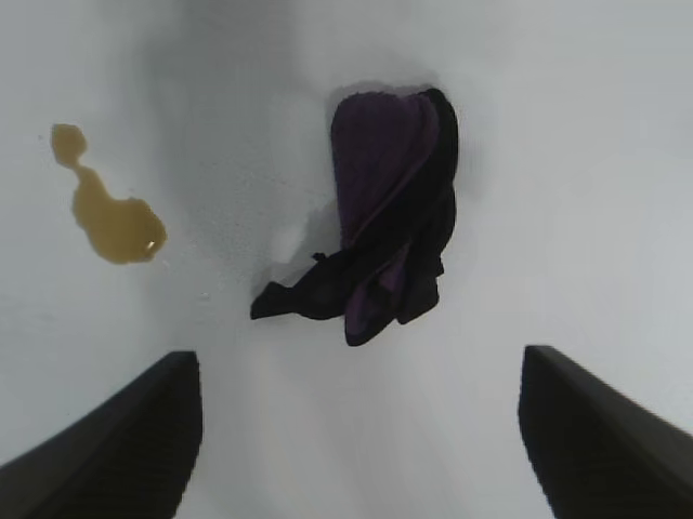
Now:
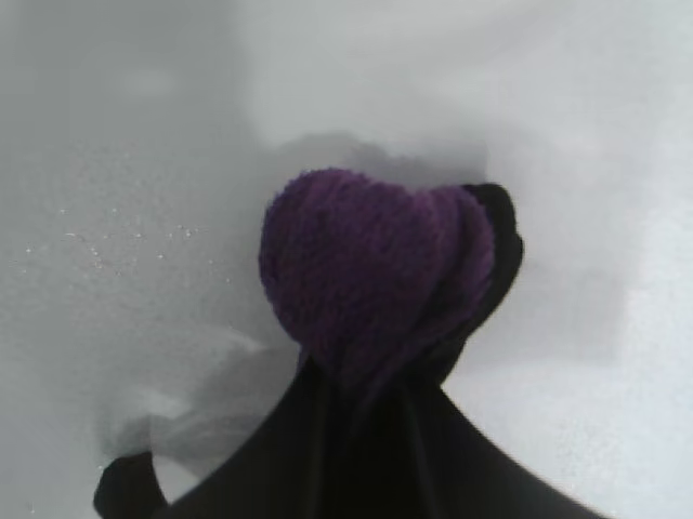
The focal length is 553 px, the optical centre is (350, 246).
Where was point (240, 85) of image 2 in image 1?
[326, 55]
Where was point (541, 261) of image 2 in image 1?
[481, 143]
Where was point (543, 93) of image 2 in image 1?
[478, 52]
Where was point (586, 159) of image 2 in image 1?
[502, 86]
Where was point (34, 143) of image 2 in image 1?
[223, 89]
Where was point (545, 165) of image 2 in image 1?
[480, 91]
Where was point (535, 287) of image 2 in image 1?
[478, 158]
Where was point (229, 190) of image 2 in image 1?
[318, 110]
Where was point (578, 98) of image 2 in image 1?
[496, 54]
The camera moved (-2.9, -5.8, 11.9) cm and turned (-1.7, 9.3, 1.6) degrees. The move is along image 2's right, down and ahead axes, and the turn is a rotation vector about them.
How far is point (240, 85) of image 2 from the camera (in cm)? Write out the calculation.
Match in image 1: (326, 55)
Lens distortion: small
With the camera's turn undone = (326, 55) rotated by (1.7, -9.3, -1.6) degrees = (228, 34)
Parallax in y = 34 - 85 = -51 px
Pixels from centre = 34 - 246 = -212 px
Depth = (focal length * move down - pixels from centre * move ahead) / parallax = (553 * (-5.8) - (-212) * 11.9) / (-51) = (-3207.4 - (-2522.8)) / (-51) = -684.6 / (-51) = 13.4 cm
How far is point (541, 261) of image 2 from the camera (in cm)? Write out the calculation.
Match in image 1: (481, 143)
Lens distortion: small
With the camera's turn undone = (481, 143) rotated by (1.7, -9.3, -1.6) degrees = (386, 126)
Parallax in x = 386 - 541 = -155 px
Pixels from centre = 386 - 350 = 36 px
Depth = (focal length * move right - pixels from centre * move ahead) / parallax = (553 * (-2.9) - 36 * 11.9) / (-155) = (-1603.7 - 428.4) / (-155) = -2032.1 / (-155) = 13.1 cm
